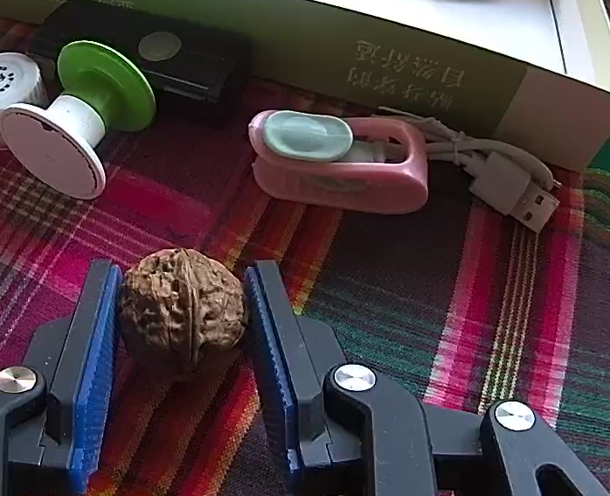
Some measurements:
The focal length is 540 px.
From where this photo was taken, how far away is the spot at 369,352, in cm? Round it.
13 centimetres
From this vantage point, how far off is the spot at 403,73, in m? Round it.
0.15 metres
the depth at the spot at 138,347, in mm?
109 millimetres
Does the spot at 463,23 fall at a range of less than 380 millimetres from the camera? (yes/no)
yes
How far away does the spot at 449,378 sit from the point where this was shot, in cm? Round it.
13 centimetres
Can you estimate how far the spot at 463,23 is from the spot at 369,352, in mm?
139 millimetres
